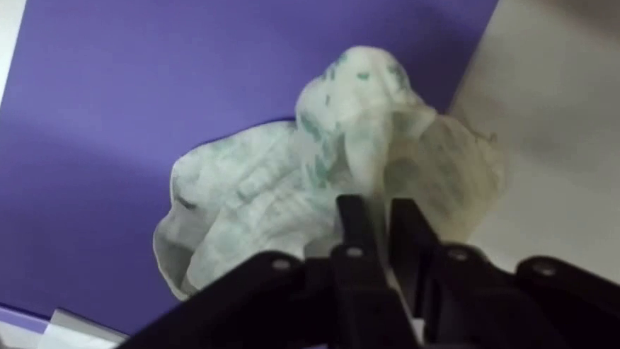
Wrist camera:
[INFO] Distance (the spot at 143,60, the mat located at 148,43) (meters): 0.011
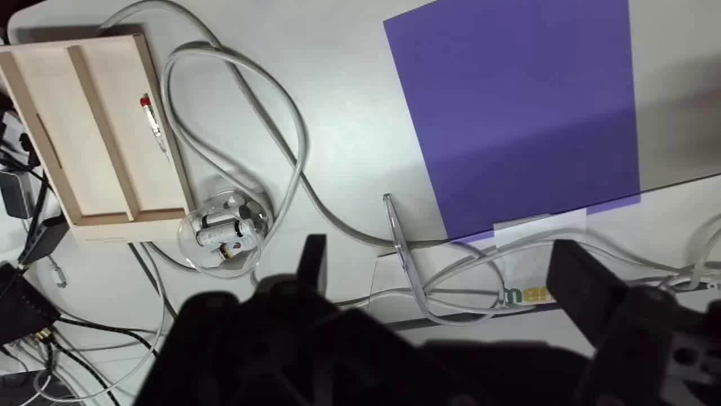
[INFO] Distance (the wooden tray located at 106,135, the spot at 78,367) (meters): 0.542
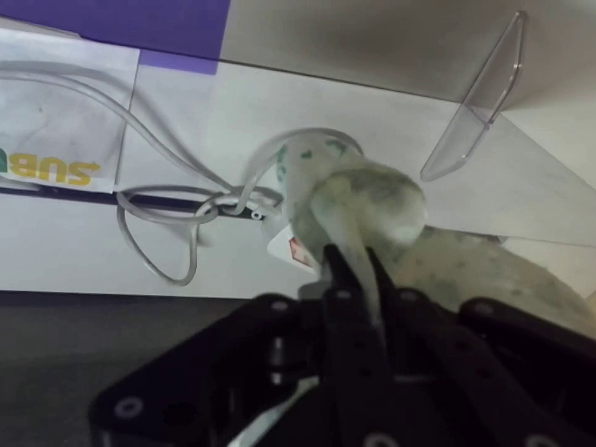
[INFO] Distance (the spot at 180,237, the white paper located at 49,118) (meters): 0.202
